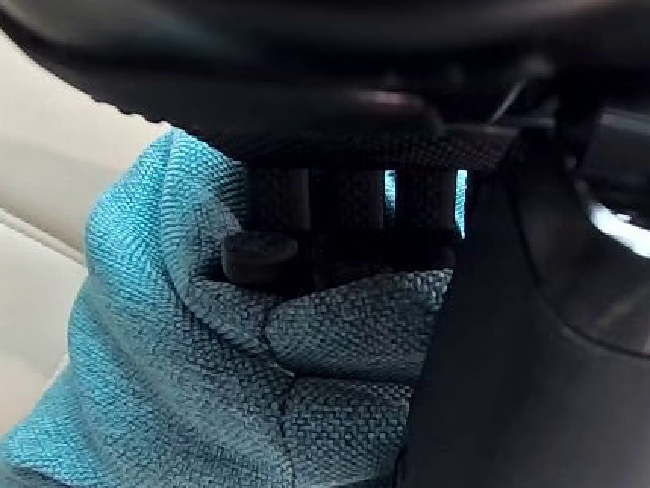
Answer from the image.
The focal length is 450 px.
**How far does the camera sit from the surface at column 9, row 281, in centimetres? Tell me briefly.**
The depth is 36.3 cm.

**Between the surface at column 9, row 281 and the surface at column 325, row 367, how far is it, in centimetres? Tell me briefly.**
Roughly 36.7 cm in a straight line.

**If you measured straight from the surface at column 123, row 381 to the surface at column 120, row 370 with a ruler, what would you get, in centimetres? Tell me briefly.**
It's about 0.2 cm.

**How far away from the viewer does the surface at column 120, row 370 sit, in centimetres? Tell me briefly.**
8.7 cm or so.

